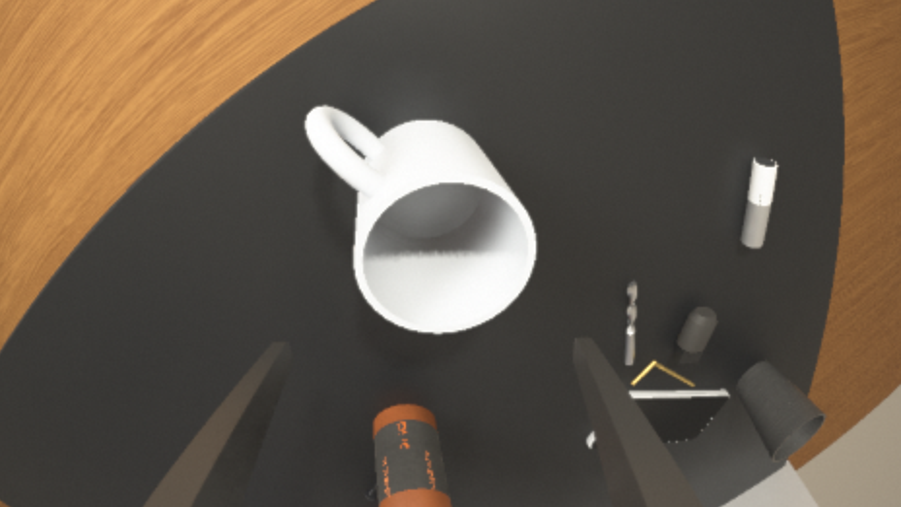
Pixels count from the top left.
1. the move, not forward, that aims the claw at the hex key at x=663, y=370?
0.187m to the right, 0.163m down
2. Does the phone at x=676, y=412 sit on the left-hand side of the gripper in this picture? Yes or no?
No
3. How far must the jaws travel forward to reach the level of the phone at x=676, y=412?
Approximately 0.190m
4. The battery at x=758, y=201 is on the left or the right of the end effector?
Right
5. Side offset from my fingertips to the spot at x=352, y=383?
0.068m to the left
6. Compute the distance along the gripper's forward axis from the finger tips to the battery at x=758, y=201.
Approximately 0.156m
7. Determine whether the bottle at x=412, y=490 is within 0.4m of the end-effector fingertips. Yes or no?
Yes
